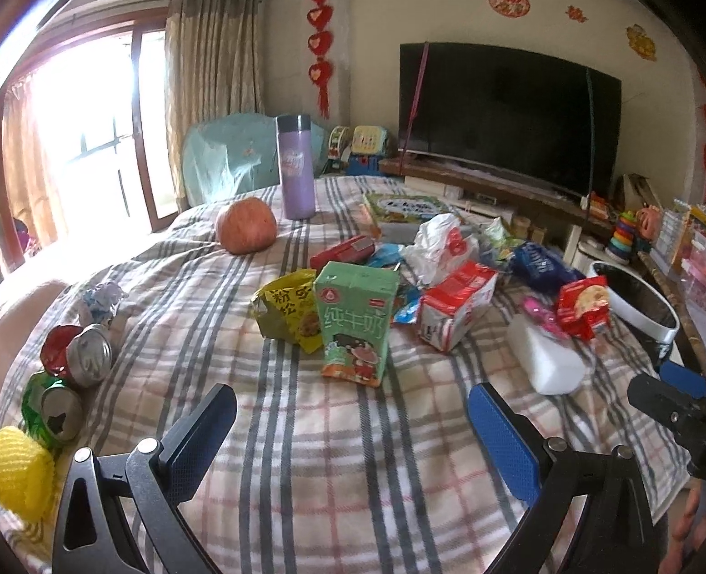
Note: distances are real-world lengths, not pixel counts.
### Please compute the straight-line distance between the spot at (x=570, y=330) and the spot at (x=523, y=187).
About 1.226 m, straight-line.

### the spot at (x=258, y=116) vs the spot at (x=570, y=330), which is further away
The spot at (x=258, y=116) is further away.

### So how far away from us is the spot at (x=523, y=187) in this picture?
About 1.142 m.

### Measure the spot at (x=258, y=116) to the spot at (x=521, y=455), straight line.
Estimated: 2.510 m.

### What's the length of the vector from the spot at (x=375, y=500) to the spot at (x=338, y=334)?
About 0.113 m, straight-line.

### the spot at (x=521, y=455) further than 0.029 m from cam
Answer yes or no.
Yes.

